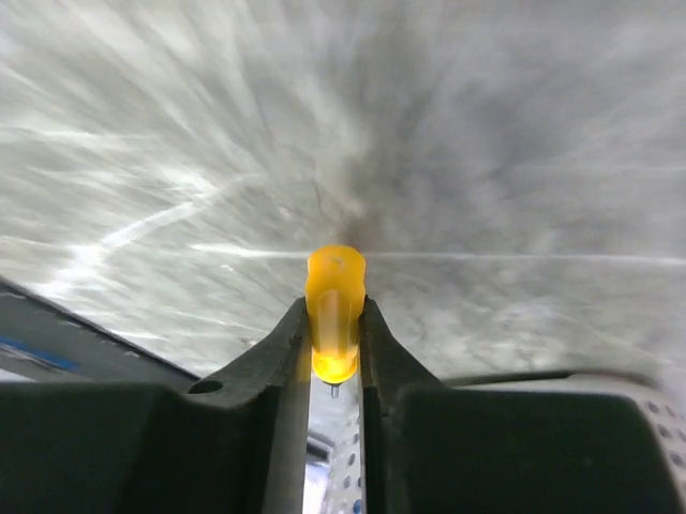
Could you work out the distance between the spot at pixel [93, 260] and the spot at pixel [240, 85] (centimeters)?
Estimated: 11.2 centimeters.
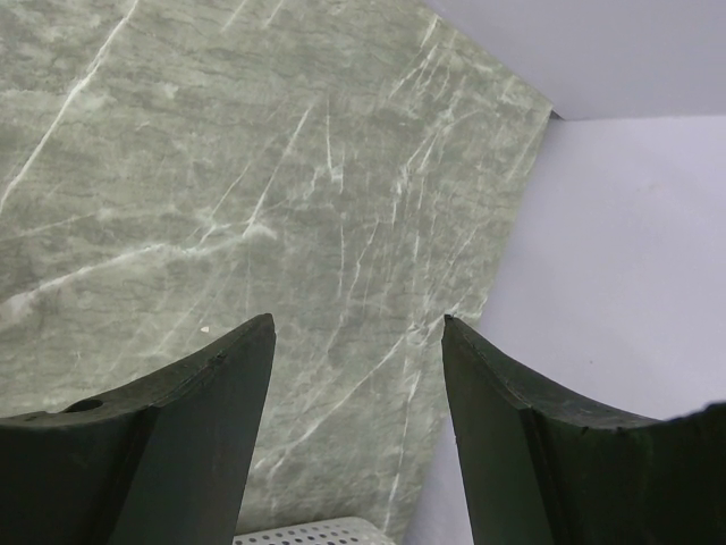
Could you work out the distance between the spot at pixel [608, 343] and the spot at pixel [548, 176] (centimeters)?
Estimated: 17.7 centimeters.
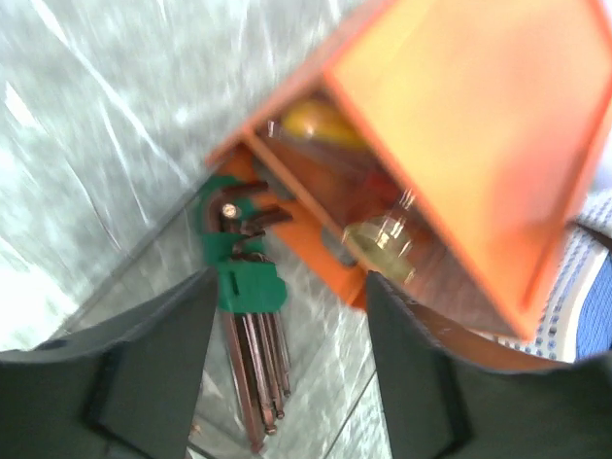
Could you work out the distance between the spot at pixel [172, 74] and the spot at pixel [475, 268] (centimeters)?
Estimated: 21.8 centimeters.
